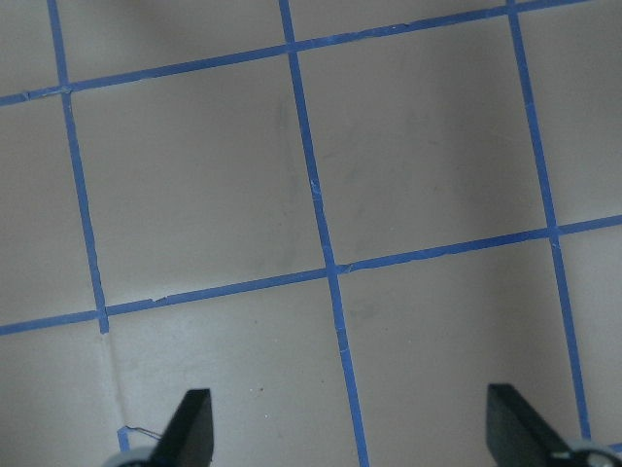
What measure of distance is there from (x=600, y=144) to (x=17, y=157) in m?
0.614

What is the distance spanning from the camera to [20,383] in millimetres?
476

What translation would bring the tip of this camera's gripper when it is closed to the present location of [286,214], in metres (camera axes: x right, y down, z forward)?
(-0.040, -0.079, 0.316)

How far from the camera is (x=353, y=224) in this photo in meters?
0.477

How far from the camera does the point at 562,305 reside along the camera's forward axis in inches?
18.96

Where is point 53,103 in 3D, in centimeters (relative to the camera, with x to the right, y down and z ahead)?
(-27.0, -13.7, 47.0)

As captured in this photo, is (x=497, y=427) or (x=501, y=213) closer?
(x=497, y=427)

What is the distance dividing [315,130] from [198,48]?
14.9 cm

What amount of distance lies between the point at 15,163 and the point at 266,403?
0.366 meters

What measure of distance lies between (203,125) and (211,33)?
9.6 centimetres

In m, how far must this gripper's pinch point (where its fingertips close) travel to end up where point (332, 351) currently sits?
0.327

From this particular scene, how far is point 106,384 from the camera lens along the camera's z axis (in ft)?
1.566

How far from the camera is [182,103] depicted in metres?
0.471

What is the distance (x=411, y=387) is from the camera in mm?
482

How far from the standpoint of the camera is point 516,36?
47.3cm

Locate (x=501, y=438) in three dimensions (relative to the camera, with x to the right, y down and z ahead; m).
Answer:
(0.056, 0.061, 0.134)

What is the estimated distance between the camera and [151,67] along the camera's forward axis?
470mm

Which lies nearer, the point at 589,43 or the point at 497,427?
the point at 497,427

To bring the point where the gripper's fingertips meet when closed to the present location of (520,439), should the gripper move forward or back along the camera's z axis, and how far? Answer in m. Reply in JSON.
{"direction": "back", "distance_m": 0.039}

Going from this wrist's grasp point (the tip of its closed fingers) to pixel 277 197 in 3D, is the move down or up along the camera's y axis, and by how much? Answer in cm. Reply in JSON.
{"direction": "up", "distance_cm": 9.8}

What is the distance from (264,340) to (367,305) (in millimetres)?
115

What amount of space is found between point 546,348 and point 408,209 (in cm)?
21.1

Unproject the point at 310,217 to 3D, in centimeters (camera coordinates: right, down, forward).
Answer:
(-0.2, -1.8, 47.6)

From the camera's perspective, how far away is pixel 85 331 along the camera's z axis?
476 mm
